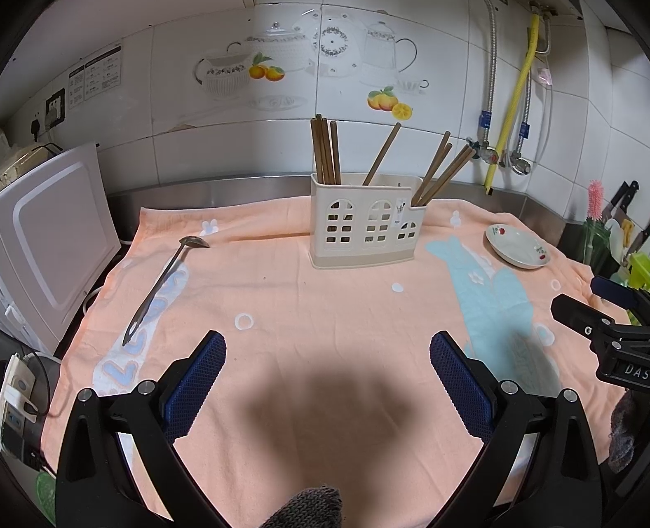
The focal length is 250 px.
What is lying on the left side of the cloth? It is a metal ladle or spoon with a long dark handle.
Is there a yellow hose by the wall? Yes, a yellow hose runs down along the tiled wall.
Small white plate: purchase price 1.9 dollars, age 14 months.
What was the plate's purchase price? The plate's purchase price was 1.9 dollars.
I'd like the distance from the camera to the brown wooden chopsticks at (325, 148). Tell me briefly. The camera is 29.0 cm from the brown wooden chopsticks at (325, 148).
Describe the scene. Two black gripper arms with blue pads reach over a counter covered by a peach cloth. A cream holder with wooden chopsticks stands near the back, with a long-handled ladle to the left and a small white plate to the right. Behind them is a white tiled wall decorated with pictures of kitchenware and fruit.
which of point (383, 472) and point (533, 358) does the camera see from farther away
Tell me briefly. Point (533, 358) is further away.
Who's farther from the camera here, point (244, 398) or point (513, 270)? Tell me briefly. My answer is point (513, 270).
